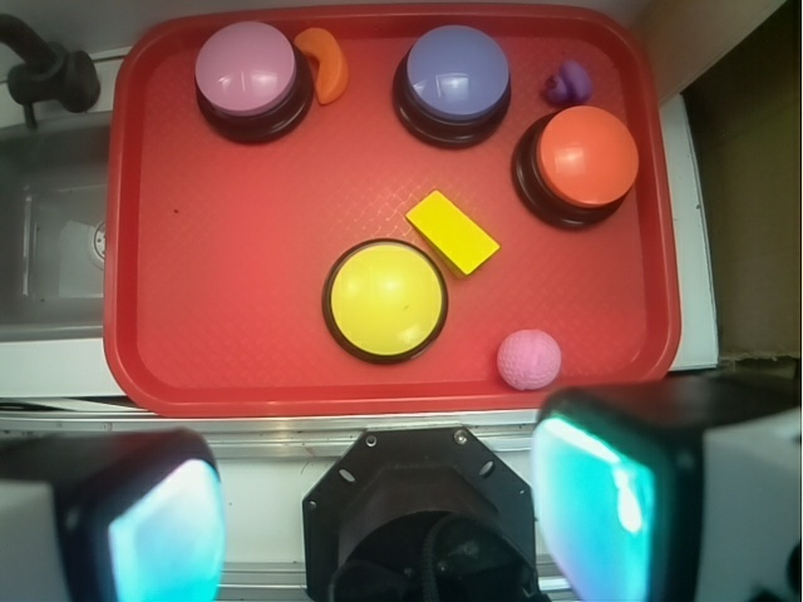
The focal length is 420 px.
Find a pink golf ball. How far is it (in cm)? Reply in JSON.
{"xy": [527, 359], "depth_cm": 27.0}
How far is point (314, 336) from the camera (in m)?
0.296
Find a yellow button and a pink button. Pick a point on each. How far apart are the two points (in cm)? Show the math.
Yellow button: pixel (385, 297), depth ≈ 27.0 cm
Pink button: pixel (249, 72), depth ≈ 27.9 cm
Gap in the image plane ≈ 18.3 cm
Depth gap = 27.9 − 27.0 = 0.9 cm
Distance = √(gap in the image plane² + depth gap²) = √(18.3² + 0.9²) = 18.3 cm
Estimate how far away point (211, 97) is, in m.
0.282
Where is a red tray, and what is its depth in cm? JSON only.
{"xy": [138, 251], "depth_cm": 29.8}
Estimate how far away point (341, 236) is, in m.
0.301
